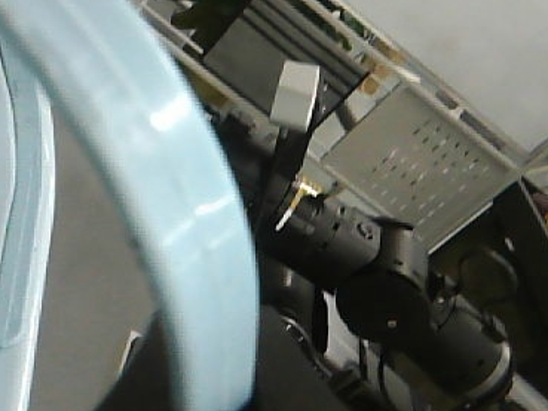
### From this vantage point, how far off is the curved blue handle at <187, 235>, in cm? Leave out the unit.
7.9

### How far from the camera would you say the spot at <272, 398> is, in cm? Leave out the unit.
8.9

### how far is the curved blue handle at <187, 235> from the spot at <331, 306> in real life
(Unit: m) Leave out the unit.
0.469

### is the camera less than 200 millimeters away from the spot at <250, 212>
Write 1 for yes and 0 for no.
0

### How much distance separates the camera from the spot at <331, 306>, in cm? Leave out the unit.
54.0

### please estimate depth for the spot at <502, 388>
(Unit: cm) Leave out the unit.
50.7

